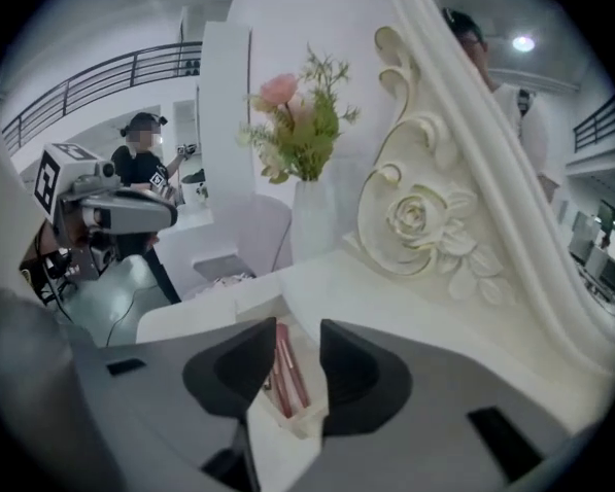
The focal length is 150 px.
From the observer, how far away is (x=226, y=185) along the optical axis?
696mm

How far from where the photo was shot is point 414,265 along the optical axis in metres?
0.16

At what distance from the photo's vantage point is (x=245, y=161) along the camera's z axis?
696 mm

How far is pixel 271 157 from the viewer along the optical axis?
18.1 centimetres

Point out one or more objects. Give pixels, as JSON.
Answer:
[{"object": "person", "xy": [146, 174]}]

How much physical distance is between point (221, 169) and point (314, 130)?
695mm

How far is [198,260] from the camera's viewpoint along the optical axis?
2.407 ft

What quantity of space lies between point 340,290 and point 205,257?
0.83 m

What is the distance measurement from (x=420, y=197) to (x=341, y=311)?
0.15 meters

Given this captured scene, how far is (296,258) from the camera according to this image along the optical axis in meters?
0.29

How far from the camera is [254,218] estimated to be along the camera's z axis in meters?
0.70

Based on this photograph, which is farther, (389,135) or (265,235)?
(265,235)

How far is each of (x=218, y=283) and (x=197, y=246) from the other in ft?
0.80

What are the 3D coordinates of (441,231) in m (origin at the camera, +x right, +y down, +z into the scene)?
(0.135, -0.014, 0.130)

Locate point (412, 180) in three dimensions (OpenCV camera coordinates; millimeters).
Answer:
(115, -71, 145)

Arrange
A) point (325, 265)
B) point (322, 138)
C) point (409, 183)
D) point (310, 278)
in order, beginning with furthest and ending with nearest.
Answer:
point (325, 265) > point (310, 278) > point (322, 138) > point (409, 183)

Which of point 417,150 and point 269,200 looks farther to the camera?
point 269,200

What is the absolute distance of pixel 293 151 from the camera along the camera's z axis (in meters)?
0.19
